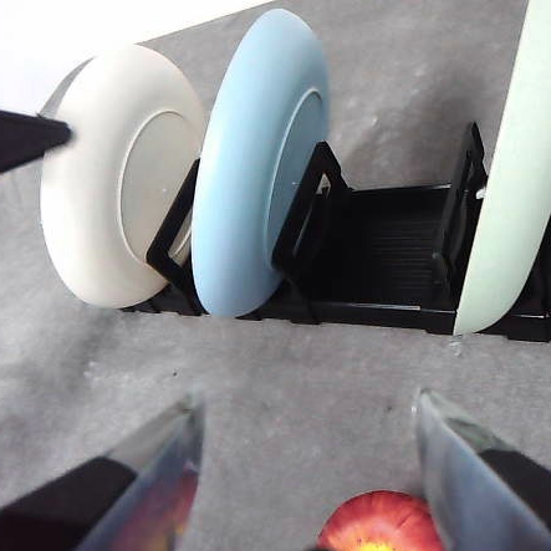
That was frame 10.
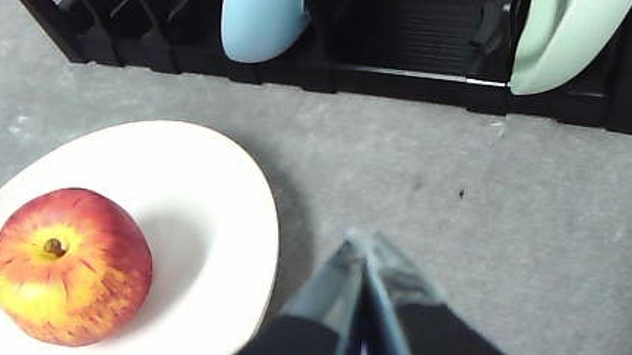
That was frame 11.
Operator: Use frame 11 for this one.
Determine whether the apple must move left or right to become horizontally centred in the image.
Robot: right
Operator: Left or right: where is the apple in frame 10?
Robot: right
